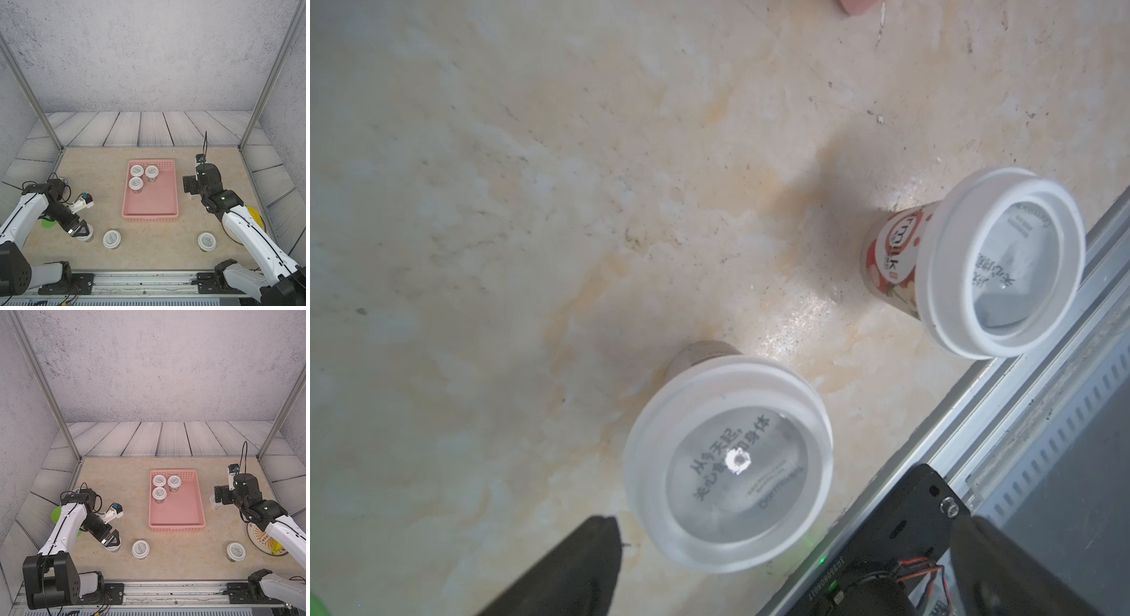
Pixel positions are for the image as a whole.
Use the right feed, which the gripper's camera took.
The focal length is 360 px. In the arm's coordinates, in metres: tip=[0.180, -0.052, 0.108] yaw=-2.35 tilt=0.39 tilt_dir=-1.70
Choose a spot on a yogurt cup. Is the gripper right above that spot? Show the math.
Yogurt cup: pixel (729, 462)
Going straight down, the gripper lands at: (747, 459)
Error right in the picture ≈ -0.006 m
Error up in the picture ≈ 0.000 m
Picture right, in the arm's axes = (cos(yaw), sin(yaw)) = (cos(-2.35), sin(-2.35)) = (-0.703, -0.711)
Picture up, in the arm's axes = (-sin(yaw), cos(yaw)) = (0.711, -0.703)
Move = error right * picture right + error up * picture up = -0.006 * (-0.703, -0.711) + 0.000 * (0.711, -0.703) = (0.004, 0.004) m
Target = tip + move = (0.180, -0.052) + (0.004, 0.004) = (0.184, -0.048) m
Distance to move = sqrt(0.004^2 + 0.004^2) = 0.006 m
Lined up (within 0.02 m)? 0.006 < 0.02, so yes
